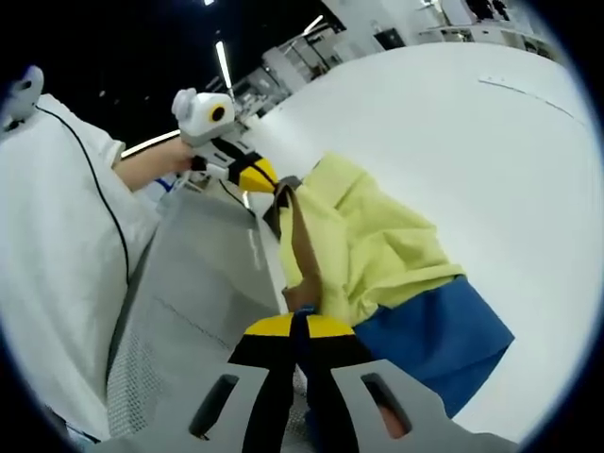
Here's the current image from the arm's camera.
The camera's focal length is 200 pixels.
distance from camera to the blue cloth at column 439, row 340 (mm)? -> The depth is 86mm.
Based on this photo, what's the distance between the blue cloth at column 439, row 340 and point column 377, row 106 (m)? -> Somewhere around 0.464m.
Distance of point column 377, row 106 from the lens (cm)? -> Estimated at 37.6cm.
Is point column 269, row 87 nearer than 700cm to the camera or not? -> yes
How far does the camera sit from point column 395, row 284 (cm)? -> About 12.4cm.
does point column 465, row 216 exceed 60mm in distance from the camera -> yes
